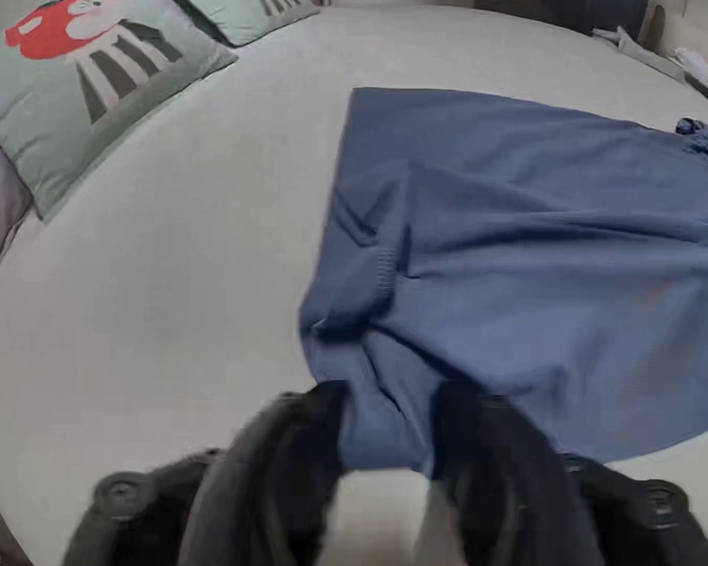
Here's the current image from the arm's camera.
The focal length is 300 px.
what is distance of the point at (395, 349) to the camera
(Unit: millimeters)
147 millimeters
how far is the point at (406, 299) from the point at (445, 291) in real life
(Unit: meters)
0.021 meters
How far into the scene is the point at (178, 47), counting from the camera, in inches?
12.4 inches
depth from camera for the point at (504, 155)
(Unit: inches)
7.3 inches
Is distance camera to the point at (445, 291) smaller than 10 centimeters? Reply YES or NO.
NO
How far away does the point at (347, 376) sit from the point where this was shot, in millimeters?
143 millimeters
